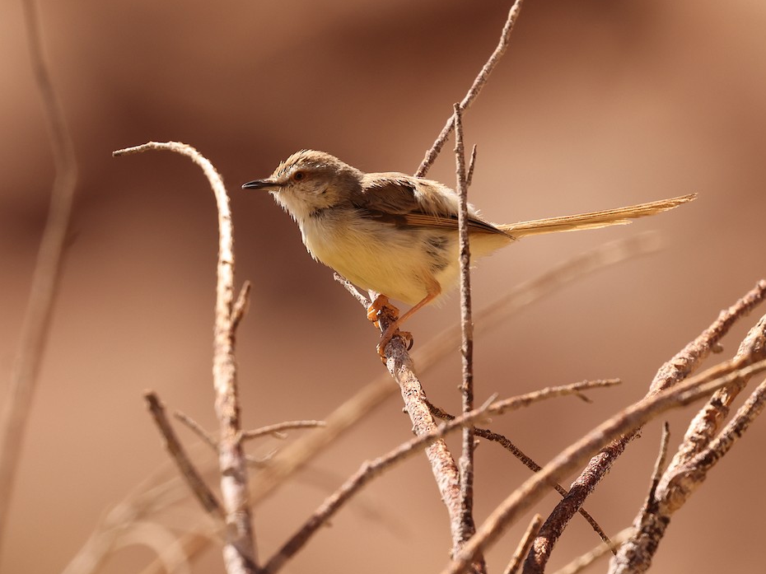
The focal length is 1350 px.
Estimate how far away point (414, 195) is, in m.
0.377
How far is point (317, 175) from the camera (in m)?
0.378
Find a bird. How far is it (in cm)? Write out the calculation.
Position in the image: (400, 228)
Opposite edges: (242, 184), (689, 200)
Size in the image = √((689 − 242)² + (200 − 184)²) = 447 px
Physical size ≈ 12.3 cm
Depth = focal length × physical size ÷ size in the image = 1350 × 12.3 ÷ 447 = 37.1 cm
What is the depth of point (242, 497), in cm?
17.9
